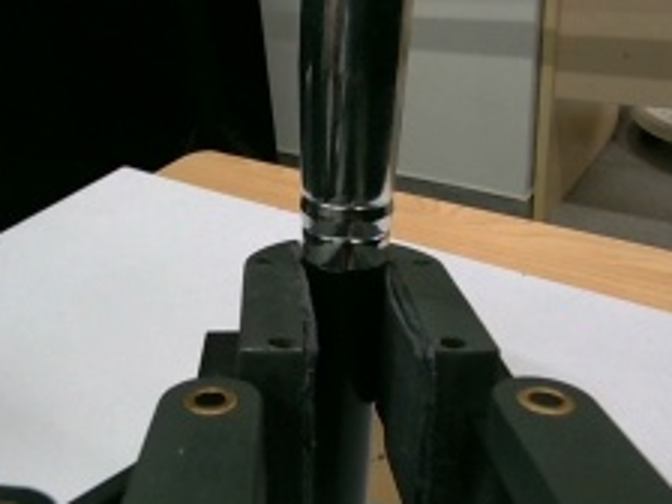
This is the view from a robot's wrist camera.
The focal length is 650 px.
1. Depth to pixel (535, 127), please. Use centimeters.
Roughly 148 cm.
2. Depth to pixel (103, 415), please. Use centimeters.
Roughly 35 cm.
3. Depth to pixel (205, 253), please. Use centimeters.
Roughly 48 cm.
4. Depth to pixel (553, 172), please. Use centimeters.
Roughly 158 cm.
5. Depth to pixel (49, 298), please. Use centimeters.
Roughly 45 cm.
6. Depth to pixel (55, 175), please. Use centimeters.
Roughly 128 cm.
